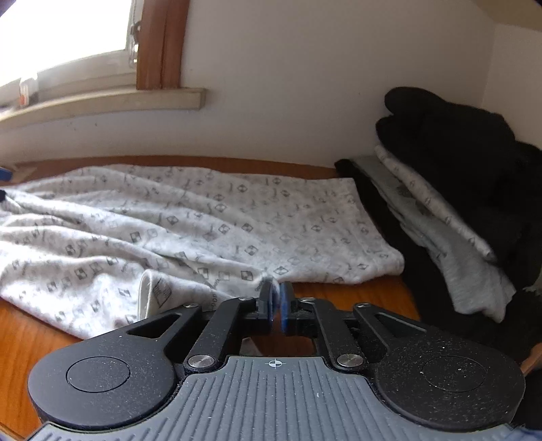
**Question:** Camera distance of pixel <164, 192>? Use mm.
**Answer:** That's 271 mm.

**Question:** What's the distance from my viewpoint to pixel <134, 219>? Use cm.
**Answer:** Estimated at 21.8 cm.

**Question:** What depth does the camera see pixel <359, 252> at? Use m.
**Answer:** Looks like 0.240 m.

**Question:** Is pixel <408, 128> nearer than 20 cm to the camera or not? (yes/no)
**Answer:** no

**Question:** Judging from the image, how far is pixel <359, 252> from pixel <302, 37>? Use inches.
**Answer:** 12.5 in or so.

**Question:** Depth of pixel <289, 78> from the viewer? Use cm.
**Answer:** It's roughly 34.7 cm from the lens.

